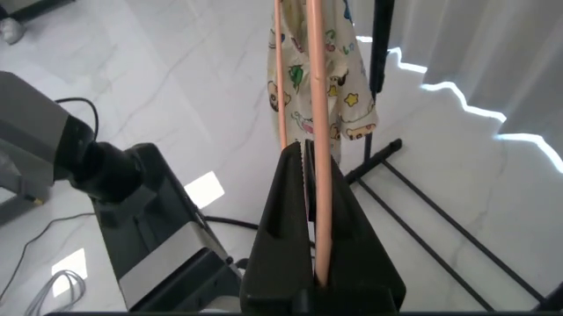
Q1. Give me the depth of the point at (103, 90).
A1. Approximately 1.92 m.

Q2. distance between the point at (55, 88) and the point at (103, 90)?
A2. Approximately 0.45 m.

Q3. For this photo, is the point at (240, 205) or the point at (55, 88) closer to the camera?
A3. The point at (240, 205).

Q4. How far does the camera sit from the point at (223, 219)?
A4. Approximately 1.23 m.

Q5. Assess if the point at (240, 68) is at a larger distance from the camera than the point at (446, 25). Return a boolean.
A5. True

